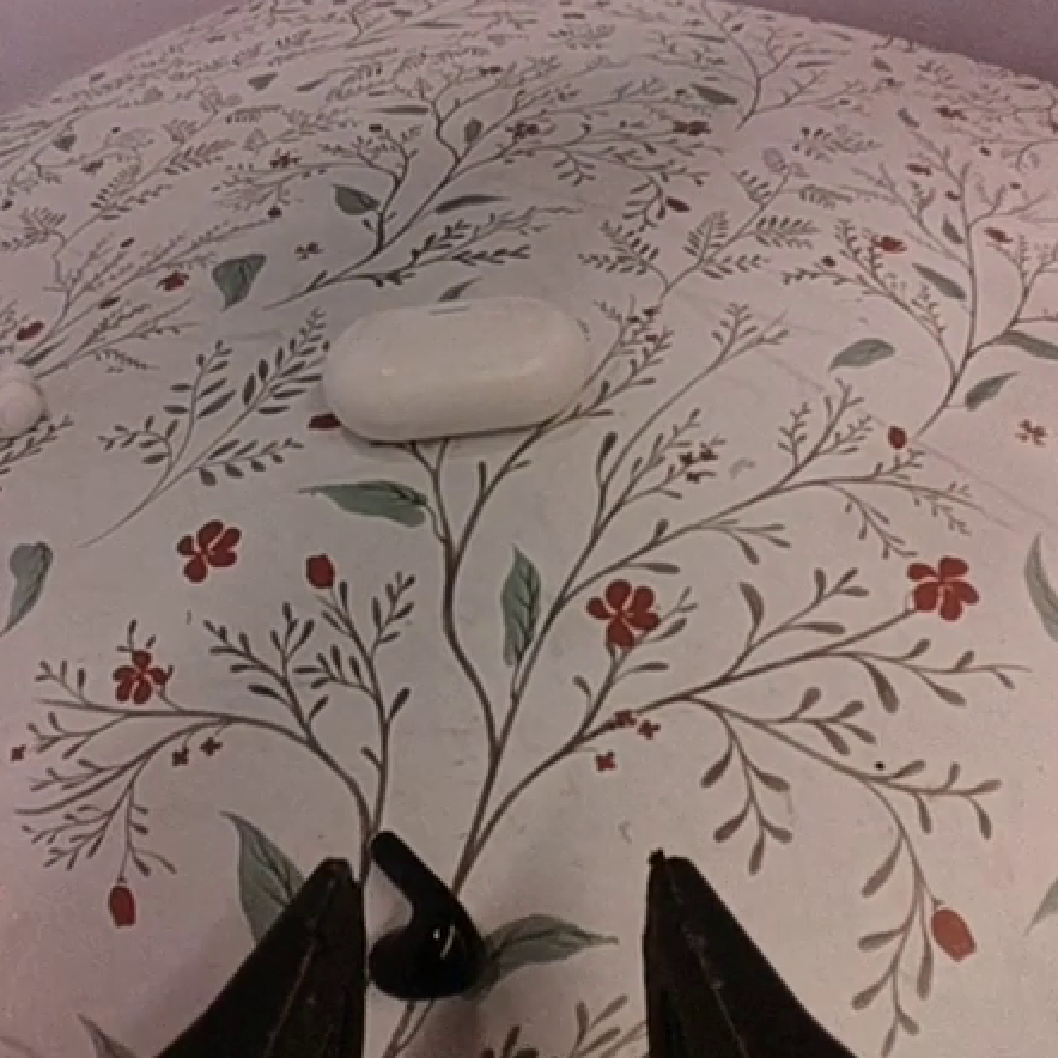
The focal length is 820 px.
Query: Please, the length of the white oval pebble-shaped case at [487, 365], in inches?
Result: 2.6 inches
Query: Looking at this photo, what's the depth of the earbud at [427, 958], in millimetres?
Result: 117 millimetres
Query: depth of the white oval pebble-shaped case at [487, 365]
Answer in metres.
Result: 0.192 metres
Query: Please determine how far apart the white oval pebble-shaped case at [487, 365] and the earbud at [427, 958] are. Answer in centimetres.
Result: 12.9 centimetres
